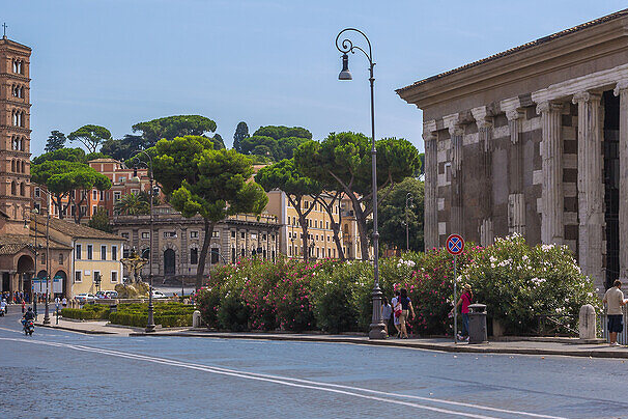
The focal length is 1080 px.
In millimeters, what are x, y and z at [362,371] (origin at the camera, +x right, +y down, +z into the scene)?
(972, 3276, 22038)

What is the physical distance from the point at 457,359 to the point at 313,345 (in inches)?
329

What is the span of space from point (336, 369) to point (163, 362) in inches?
205

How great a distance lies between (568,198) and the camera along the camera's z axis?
132 ft

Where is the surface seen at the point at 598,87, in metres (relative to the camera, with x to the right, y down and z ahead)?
(9.68, -4.15, 37.00)

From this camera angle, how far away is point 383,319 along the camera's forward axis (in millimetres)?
36788

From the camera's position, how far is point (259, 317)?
43877 millimetres

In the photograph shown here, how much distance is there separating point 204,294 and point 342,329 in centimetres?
1097

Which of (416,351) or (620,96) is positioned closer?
(416,351)

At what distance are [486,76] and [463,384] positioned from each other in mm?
26200

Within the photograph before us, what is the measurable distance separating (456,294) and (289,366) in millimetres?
8306

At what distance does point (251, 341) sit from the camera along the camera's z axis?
3697 centimetres

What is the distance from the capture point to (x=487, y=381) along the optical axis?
19541mm

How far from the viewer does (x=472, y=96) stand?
44964 millimetres

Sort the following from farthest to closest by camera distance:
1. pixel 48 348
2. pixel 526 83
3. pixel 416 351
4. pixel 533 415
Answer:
pixel 526 83 > pixel 48 348 > pixel 416 351 > pixel 533 415

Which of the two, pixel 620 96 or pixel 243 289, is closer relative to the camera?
pixel 620 96

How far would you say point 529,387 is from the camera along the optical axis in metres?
18.3

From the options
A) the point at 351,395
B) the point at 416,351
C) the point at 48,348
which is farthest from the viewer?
the point at 48,348

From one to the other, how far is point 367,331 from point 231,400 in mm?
21388

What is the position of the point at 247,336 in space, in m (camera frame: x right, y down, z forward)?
(-2.47, 4.68, 40.07)

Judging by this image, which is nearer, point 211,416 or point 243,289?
point 211,416

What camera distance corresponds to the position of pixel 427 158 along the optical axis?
159 feet

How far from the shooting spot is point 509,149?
4270 cm
